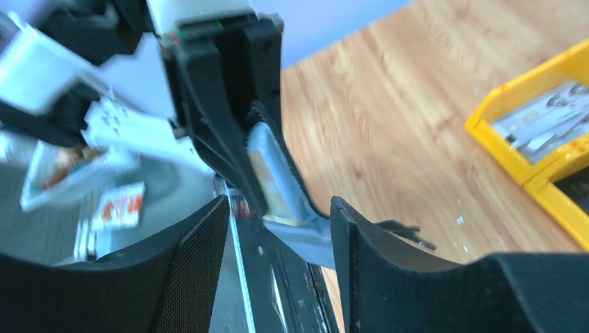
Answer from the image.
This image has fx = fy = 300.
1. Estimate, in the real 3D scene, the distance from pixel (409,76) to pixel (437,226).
12 inches.
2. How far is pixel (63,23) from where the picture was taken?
9 inches.
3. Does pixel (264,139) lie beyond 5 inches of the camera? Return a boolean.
True
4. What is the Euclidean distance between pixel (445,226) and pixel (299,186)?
14 inches.
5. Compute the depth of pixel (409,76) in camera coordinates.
23 inches.
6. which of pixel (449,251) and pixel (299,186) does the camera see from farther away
Pixel (449,251).
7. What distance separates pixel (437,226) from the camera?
17 inches.
